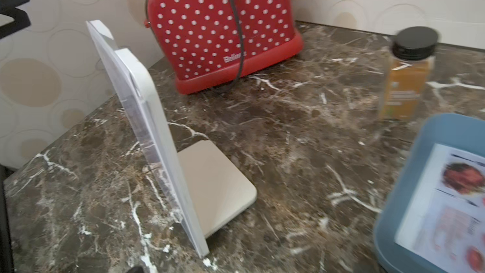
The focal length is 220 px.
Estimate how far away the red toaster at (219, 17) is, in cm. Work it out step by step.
Physical span: about 23.8 cm
Edge pixels: (154, 32), (290, 2)
Span in pixels = sqrt((290 - 154)^2 + (32 - 2)^2) = 139 px
Depth = focal length * physical span / span in pixels = 220 * 23.8 / 139 = 37.7 cm
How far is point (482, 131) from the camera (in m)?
0.236
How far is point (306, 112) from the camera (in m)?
0.361
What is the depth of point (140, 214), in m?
0.331
